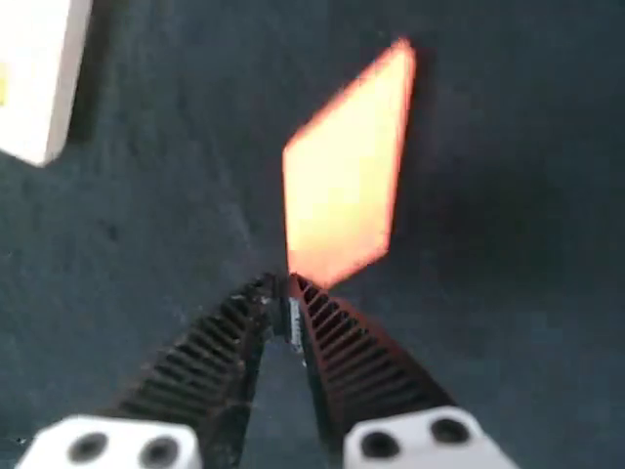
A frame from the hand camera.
[request] Looking at this photo, what's the depth of the orange parallelogram @ (346,176)?
[reply] 0.112 metres
[request] What is the depth value of the surface at (262,160)?
[reply] 0.112 metres
[request] How far is the surface at (262,160) located from the orange parallelogram @ (346,176)?
[reply] 0.022 metres
[request] So how far away from us is the surface at (78,121) in this picture?
[reply] 0.110 metres
[request] What distance is the surface at (48,441) from the camera at?
[reply] 0.074 metres
[request] Give the depth of the surface at (503,126) relative to the camera.
[reply] 0.101 metres
